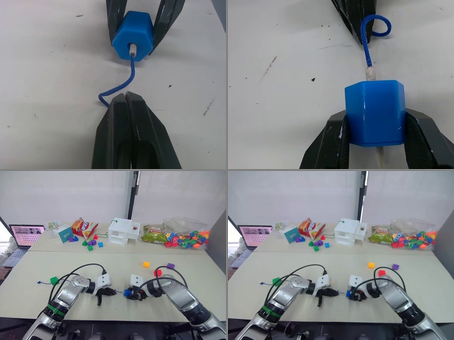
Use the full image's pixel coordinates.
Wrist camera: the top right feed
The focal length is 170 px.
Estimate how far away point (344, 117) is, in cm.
8.5
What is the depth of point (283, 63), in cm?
11.7
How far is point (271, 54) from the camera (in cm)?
11.9
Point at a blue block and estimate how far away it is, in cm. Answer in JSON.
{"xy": [375, 112], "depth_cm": 7.9}
